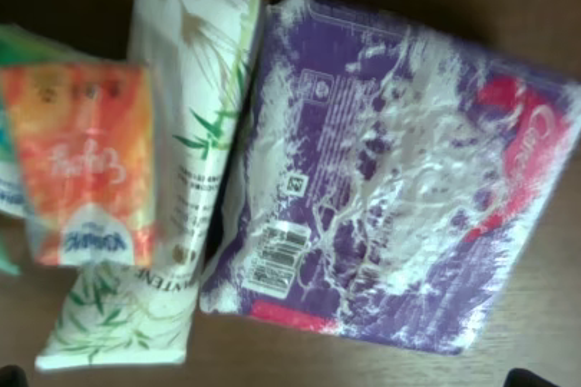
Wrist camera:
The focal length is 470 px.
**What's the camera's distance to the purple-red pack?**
In camera coordinates, the purple-red pack has a depth of 162 mm.

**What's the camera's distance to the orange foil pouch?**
In camera coordinates, the orange foil pouch has a depth of 153 mm.

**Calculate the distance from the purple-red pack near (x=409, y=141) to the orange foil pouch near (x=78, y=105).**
The real-world distance between the purple-red pack near (x=409, y=141) and the orange foil pouch near (x=78, y=105) is approximately 113 mm.

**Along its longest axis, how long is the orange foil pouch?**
End to end, the orange foil pouch spans about 73 mm.

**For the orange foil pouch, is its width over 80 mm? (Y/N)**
N.

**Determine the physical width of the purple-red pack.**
The purple-red pack is roughly 116 mm across.

